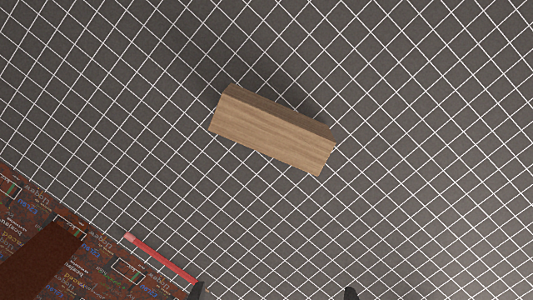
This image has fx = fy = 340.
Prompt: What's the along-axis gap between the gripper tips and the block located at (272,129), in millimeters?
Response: 205mm

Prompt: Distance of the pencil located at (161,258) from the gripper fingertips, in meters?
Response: 0.358m

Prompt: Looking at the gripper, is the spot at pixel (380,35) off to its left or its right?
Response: right

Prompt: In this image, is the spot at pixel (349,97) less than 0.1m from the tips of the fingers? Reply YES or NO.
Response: NO

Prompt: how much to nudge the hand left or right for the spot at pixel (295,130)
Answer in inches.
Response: right: 0.7in

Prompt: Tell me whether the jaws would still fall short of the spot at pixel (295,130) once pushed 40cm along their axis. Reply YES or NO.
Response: NO

